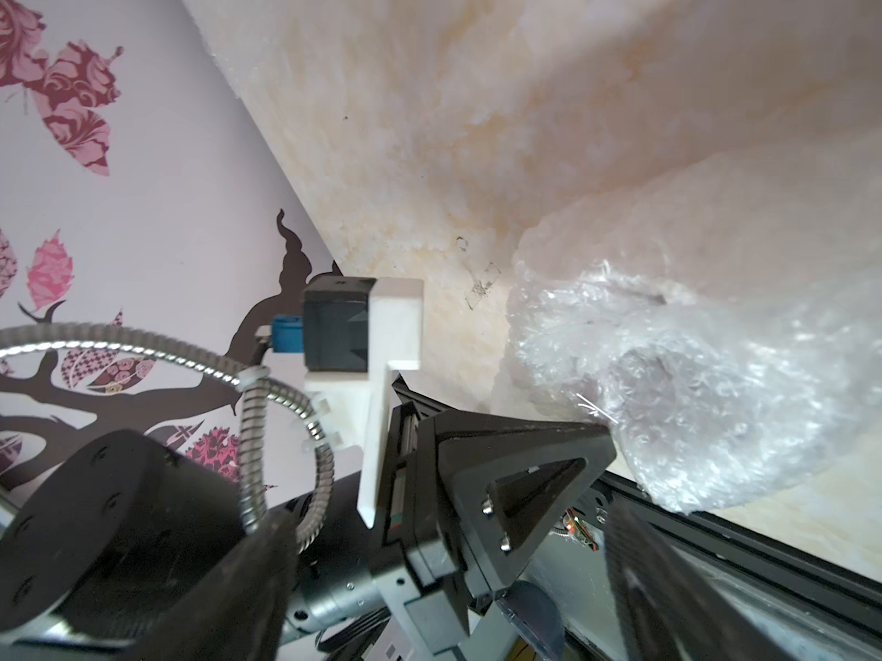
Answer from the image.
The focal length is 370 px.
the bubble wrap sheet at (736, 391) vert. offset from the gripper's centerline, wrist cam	2.2 centimeters up
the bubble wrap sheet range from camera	10.7 centimeters
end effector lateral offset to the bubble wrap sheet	8.2 centimeters to the right
